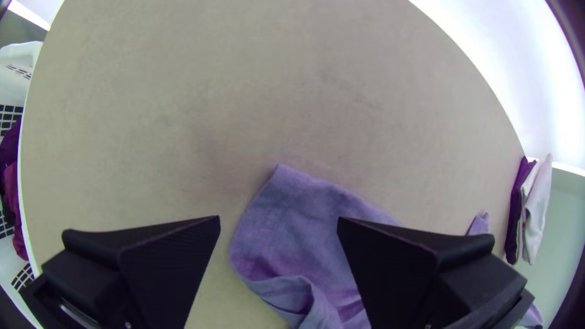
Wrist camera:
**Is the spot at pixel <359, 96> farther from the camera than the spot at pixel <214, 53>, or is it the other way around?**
The spot at pixel <359, 96>

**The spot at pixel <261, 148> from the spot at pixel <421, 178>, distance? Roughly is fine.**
6 inches

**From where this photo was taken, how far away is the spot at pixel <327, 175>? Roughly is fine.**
6 inches

